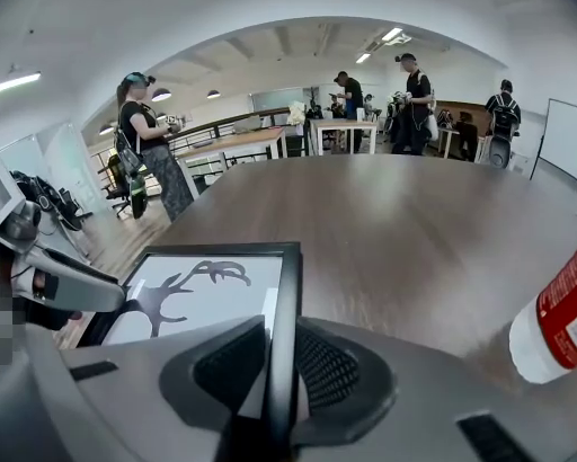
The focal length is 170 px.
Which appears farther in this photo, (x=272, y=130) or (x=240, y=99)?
(x=240, y=99)

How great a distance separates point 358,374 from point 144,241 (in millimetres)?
2558

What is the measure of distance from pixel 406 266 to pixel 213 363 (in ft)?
0.531

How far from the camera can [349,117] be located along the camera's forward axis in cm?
274.0

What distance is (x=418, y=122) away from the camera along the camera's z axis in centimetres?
199.0

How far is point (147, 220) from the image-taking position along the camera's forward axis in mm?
2277

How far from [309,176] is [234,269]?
0.844ft

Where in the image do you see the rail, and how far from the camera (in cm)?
(283, 290), 12.6 cm

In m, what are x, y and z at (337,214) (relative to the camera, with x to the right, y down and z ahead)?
(0.063, -0.021, 0.215)

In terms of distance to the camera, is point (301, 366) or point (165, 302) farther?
point (165, 302)

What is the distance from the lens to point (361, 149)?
334.6 cm

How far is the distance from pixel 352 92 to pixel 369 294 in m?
3.718

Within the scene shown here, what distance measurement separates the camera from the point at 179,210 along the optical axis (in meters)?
1.461

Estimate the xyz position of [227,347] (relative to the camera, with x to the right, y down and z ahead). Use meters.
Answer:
(-0.029, 0.056, 0.069)

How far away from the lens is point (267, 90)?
159.15 inches

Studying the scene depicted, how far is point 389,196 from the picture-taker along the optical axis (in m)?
0.237

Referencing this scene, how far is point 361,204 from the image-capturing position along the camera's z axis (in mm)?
227

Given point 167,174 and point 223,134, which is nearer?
point 167,174
